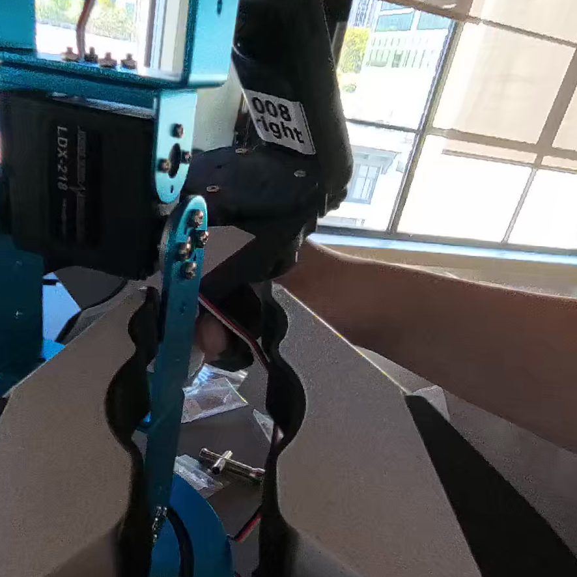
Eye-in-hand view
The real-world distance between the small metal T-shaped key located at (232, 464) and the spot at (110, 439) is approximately 10.9 inches.
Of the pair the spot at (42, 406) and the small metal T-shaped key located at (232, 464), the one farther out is the small metal T-shaped key located at (232, 464).
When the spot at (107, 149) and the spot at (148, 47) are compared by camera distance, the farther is the spot at (148, 47).
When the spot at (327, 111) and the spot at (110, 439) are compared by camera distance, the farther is the spot at (327, 111).
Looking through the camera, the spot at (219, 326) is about 8.8 inches away.
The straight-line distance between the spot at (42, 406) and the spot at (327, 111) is 7.8 inches.
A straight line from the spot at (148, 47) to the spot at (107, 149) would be 144.2 inches long.
